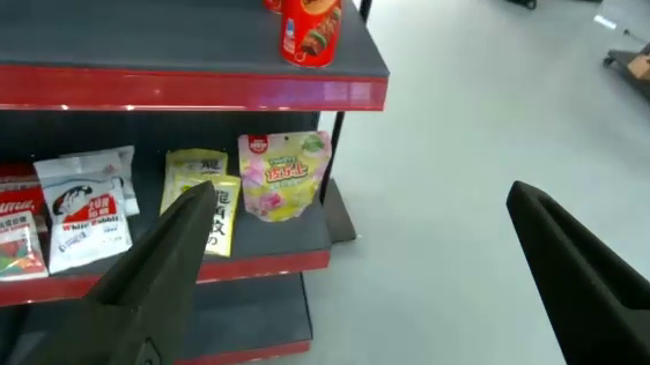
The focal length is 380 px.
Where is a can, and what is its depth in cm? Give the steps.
Pixel: (312, 16)
Endpoints: (281, 33), (338, 33)
Size in the image = 338 - 281 = 57 px
True size ≈ 6.3 cm
Depth = focal length · true size / size in the image = 380 · 6.3 / 57 = 42.0 cm
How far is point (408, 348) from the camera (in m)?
1.34
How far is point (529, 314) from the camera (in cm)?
151.6
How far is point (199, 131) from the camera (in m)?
0.86
